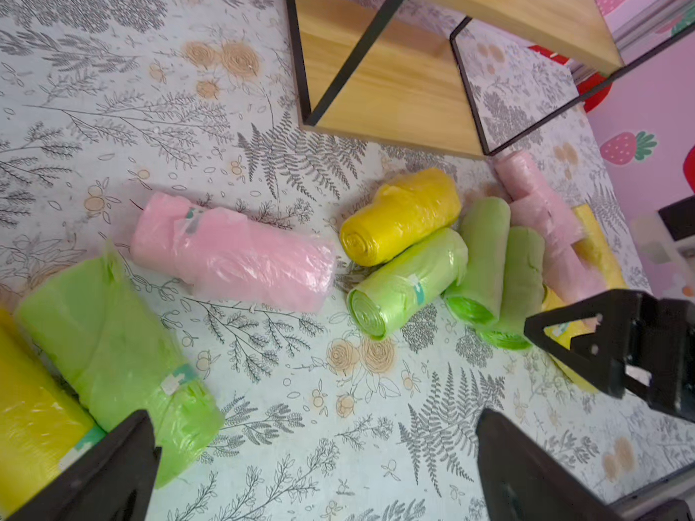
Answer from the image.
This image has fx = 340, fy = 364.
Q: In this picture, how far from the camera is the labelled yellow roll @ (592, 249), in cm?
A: 46 cm
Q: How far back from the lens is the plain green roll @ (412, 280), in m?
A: 0.30 m
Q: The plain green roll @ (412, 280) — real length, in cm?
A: 14 cm
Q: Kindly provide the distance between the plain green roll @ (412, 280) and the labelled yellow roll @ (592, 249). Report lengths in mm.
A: 332 mm
